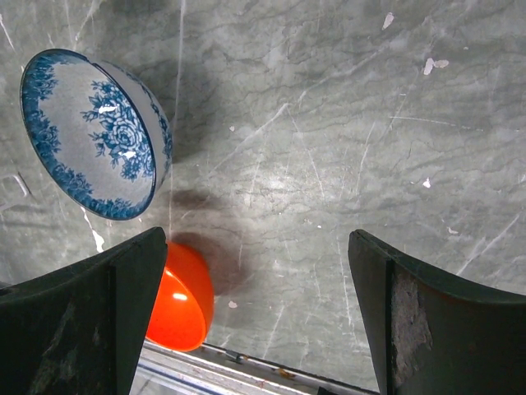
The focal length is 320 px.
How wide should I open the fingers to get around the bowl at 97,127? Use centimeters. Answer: 11.7 centimeters
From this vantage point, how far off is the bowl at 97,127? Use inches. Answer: It's 10.4 inches away.
